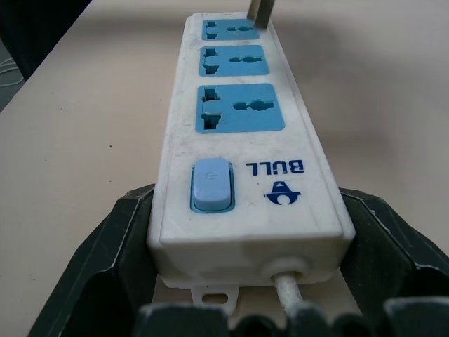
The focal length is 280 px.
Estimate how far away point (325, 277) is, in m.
0.08
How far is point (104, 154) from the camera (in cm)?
14.4
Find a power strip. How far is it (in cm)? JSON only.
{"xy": [248, 210], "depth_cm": 7.6}
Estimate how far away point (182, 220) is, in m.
0.07
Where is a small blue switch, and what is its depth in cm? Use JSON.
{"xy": [211, 179], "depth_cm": 7.9}
